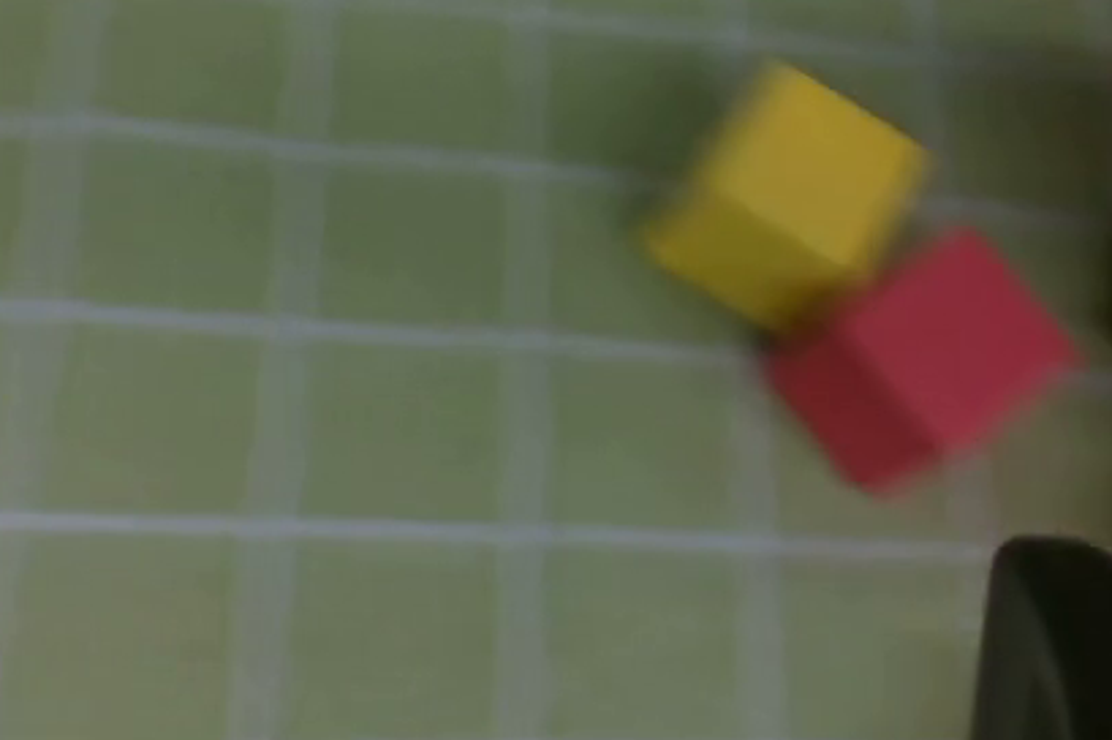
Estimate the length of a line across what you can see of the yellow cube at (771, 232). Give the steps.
Real size ≈ 5.0 cm
Endpoints: (728, 303), (850, 103)
Size in pixels = √((850 - 728)² + (303 - 103)²) = 234 px
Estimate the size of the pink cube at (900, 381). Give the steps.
Real size ≈ 5.3 cm
Endpoints: (819, 439), (1028, 291)
Size in pixels = √((1028 - 819)² + (439 - 291)²) = 256 px
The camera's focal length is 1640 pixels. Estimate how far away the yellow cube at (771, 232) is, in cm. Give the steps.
Depth = focal length · real size / size in pixels = 1640 · 5.0 / 234 = 35.0 cm
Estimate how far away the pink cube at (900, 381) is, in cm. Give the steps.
Depth = focal length · real size / size in pixels = 1640 · 5.3 / 256 = 34.0 cm
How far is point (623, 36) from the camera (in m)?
0.391
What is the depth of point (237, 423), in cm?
32.7
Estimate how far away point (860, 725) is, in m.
0.334
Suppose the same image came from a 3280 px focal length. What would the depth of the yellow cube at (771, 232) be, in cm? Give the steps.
Depth = focal length · real size / size in pixels = 3280 · 5.0 / 234 = 70.1 cm
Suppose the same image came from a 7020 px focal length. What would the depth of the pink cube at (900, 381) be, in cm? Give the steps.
Depth = focal length · real size / size in pixels = 7020 · 5.3 / 256 = 145.3 cm
